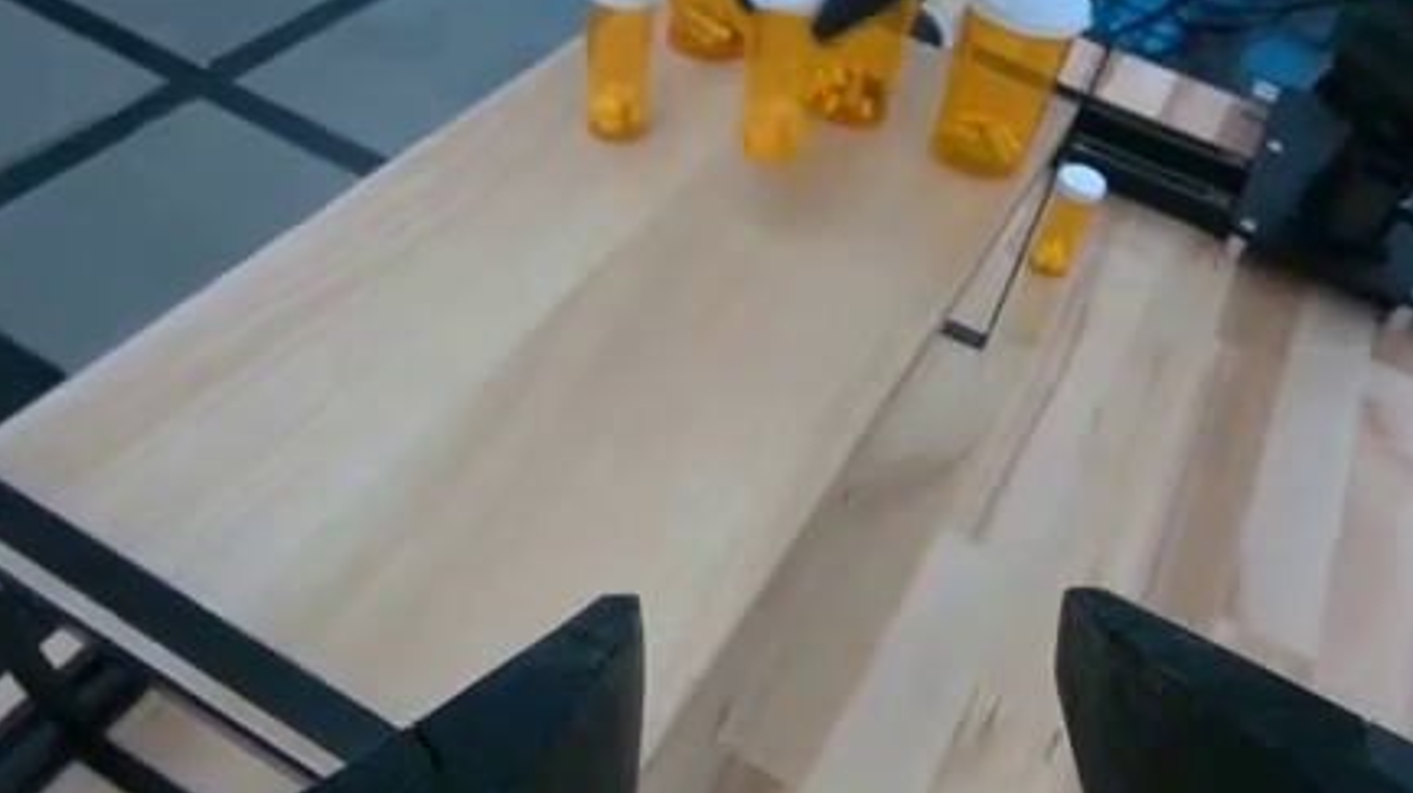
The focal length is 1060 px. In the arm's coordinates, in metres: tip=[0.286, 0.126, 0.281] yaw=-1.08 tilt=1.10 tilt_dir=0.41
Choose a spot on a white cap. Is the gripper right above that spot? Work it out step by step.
White cap: at (1029, 1)
Where the gripper would land: below the picture
Offset right in the picture ≈ 0.098 m
Offset up in the picture ≈ 0.317 m
Picture right, in the arm's axes = (cos(yaw), sin(yaw)) = (cos(-1.08), sin(-1.08)) = (0.471, -0.882)
Picture up, in the arm's axes = (-sin(yaw), cos(yaw)) = (0.882, 0.471)
Move = offset right × picture right + offset up × picture up = 0.098 × (0.471, -0.882) + 0.317 × (0.882, 0.471) = (0.326, 0.063) m
Target = tip + move = (0.286, 0.126) + (0.326, 0.063) = (0.612, 0.189) m
Length of the move = √(0.326² + 0.063²) = 0.332 m
Lined up (within 0.02 m)? 0.332 ≥ 0.02, so no
